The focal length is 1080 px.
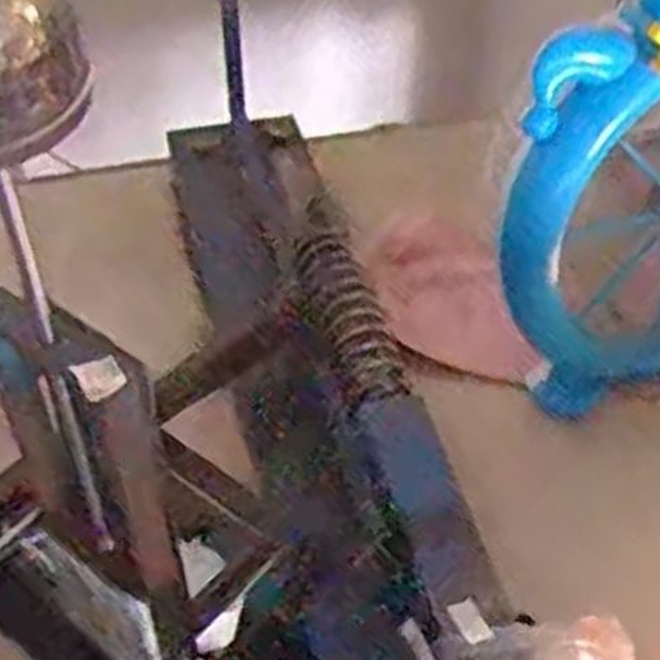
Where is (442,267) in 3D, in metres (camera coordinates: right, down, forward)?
(0.084, -0.045, 0.802)

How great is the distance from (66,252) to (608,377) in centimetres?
46.4

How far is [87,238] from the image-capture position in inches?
36.05

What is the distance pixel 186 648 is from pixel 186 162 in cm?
48.7

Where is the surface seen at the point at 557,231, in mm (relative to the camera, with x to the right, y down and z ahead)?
(129, -55, 609)

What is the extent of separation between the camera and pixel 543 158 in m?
0.582

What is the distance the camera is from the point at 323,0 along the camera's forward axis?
108.6cm

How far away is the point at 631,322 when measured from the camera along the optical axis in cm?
68.8

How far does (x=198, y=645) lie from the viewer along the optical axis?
47.6cm

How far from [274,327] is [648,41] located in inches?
9.75

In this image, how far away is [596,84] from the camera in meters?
0.557

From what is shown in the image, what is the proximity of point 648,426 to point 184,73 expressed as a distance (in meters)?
0.754

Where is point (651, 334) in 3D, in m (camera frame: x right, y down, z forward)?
(0.211, 0.004, 0.697)

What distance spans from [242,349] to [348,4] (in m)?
0.603

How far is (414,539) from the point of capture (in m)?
0.484

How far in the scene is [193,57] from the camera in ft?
4.146

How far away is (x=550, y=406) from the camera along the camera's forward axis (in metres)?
0.708
